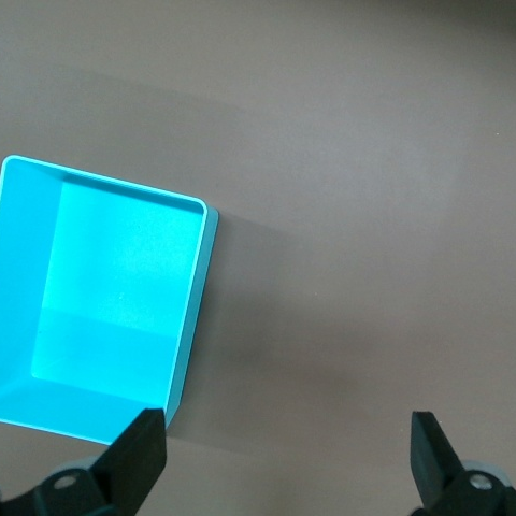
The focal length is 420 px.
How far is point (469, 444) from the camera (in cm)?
62.0
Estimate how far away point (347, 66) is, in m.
0.565
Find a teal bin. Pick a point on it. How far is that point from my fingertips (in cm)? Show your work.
Where the fingertips would meet: at (290, 420), depth ≈ 16.4 cm
Teal bin: at (96, 268), depth ≈ 59.0 cm
Forward = object depth - fingertip depth = 59.0 - 16.4 = 42.6 cm
Right of the fingertips ≈ -30.3 cm
Down from the fingertips ≈ -5.4 cm
Total distance = √(forward² + right² + down²) = √(42.6² + (-30.3)² + (-5.4)²) = 52.6 cm
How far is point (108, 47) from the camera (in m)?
0.563
